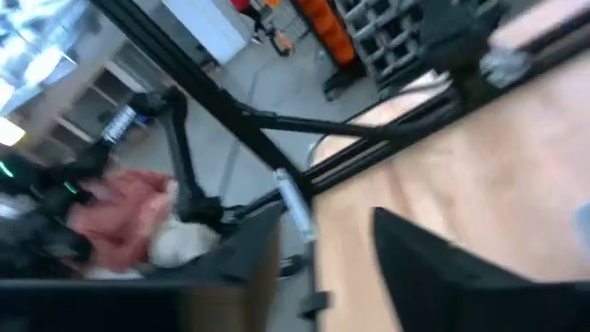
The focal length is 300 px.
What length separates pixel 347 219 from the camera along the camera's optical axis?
538mm

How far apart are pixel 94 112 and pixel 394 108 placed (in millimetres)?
5355

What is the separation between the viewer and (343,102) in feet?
7.903

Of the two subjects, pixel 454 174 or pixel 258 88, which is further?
pixel 258 88

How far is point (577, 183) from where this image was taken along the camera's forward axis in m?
0.345

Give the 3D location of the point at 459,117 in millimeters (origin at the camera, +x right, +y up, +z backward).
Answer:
(287, 87, -519)

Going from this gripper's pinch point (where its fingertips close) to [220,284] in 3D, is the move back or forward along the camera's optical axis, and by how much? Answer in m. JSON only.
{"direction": "back", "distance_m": 0.056}

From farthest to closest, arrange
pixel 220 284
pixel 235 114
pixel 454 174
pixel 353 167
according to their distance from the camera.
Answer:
pixel 353 167
pixel 235 114
pixel 454 174
pixel 220 284

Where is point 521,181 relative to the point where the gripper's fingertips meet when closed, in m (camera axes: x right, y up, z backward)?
(0.285, 0.000, -0.278)

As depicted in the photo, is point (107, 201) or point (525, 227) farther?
point (107, 201)

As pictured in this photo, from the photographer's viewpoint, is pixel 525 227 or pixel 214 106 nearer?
pixel 525 227

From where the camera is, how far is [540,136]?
0.409 m

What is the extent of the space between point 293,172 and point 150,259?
136.1 cm

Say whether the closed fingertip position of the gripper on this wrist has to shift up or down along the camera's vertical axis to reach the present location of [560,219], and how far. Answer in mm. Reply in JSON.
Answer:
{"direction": "down", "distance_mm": 40}

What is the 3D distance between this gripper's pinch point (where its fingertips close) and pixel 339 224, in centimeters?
44.6

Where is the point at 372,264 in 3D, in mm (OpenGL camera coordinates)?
(116, -147, -450)

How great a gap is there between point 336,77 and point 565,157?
2.502 metres

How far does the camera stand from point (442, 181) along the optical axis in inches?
18.20

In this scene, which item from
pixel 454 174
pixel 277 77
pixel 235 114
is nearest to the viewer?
pixel 454 174

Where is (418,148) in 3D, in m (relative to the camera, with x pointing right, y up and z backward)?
(0.221, 0.033, -0.537)

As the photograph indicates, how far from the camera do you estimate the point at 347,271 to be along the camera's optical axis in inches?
18.50

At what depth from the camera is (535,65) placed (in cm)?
47.2

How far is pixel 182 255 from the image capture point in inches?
53.81

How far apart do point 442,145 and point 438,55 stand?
14.8 cm

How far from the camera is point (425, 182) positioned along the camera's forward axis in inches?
18.97

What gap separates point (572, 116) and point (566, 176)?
0.331ft

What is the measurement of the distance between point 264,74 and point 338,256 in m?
4.197
